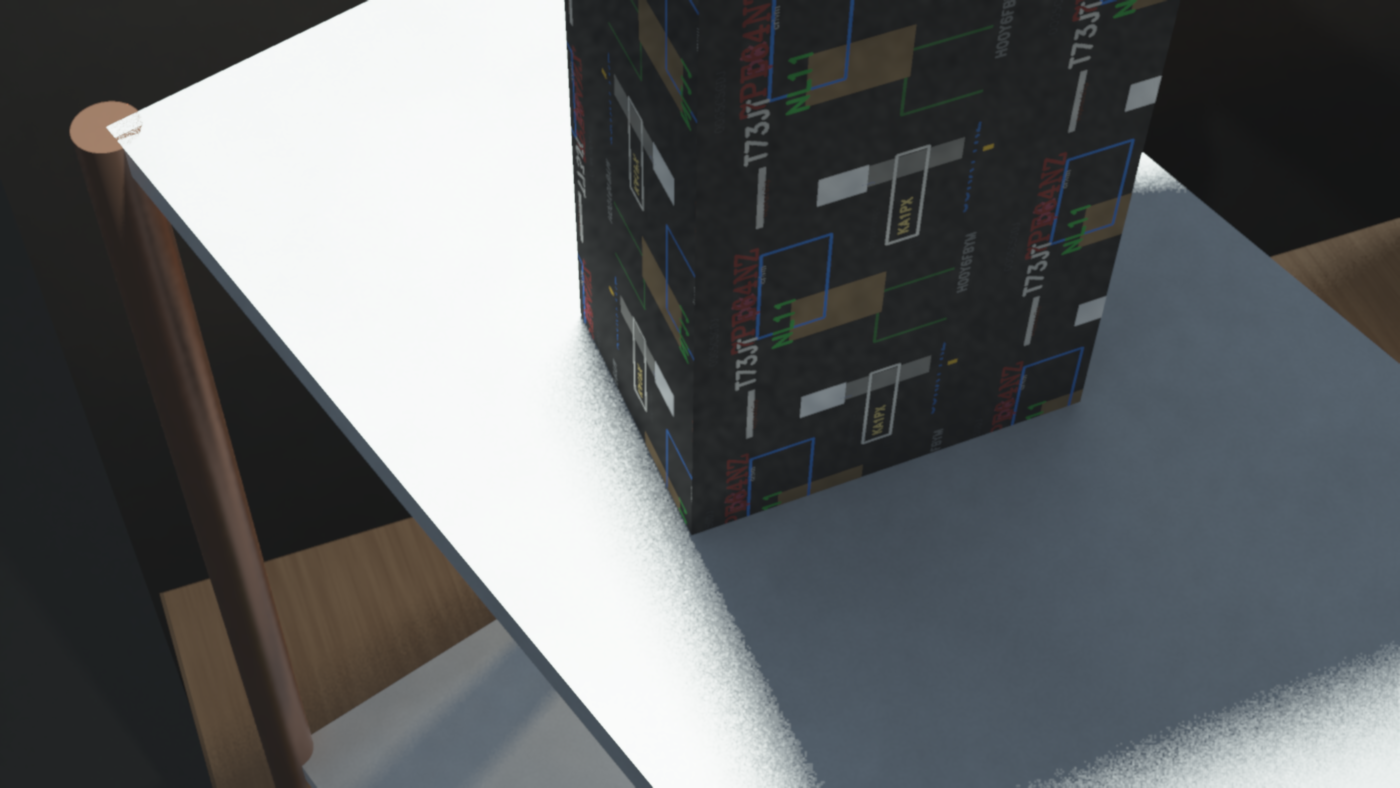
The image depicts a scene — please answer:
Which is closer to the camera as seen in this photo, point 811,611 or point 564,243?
point 811,611

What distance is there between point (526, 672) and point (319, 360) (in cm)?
31.2

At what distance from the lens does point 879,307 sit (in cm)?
38.9

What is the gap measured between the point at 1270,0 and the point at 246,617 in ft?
2.597

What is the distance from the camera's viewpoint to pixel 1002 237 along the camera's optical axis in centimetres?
38.8

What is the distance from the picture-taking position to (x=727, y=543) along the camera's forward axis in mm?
423

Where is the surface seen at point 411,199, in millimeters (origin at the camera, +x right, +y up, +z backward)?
(-64, 43, -477)

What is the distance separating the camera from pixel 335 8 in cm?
97.4

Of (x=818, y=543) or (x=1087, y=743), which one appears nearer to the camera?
(x=1087, y=743)

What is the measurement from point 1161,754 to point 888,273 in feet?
0.335

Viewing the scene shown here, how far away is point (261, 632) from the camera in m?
0.651

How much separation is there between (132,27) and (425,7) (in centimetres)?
46.7

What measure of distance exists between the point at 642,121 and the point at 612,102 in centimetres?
1.7

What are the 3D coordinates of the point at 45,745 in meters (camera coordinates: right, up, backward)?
(-0.526, -0.283, -1.735)

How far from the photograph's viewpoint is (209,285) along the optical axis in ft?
3.543

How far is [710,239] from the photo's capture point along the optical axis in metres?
0.355

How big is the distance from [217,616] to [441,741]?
416mm

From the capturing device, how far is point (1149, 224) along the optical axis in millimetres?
475

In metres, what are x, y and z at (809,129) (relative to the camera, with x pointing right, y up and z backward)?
(0.017, 0.042, -0.344)

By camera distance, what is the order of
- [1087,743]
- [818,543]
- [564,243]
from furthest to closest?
[564,243] → [818,543] → [1087,743]

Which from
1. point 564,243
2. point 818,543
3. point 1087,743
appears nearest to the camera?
point 1087,743

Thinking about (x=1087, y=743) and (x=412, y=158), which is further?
(x=412, y=158)

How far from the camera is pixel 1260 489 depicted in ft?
1.417
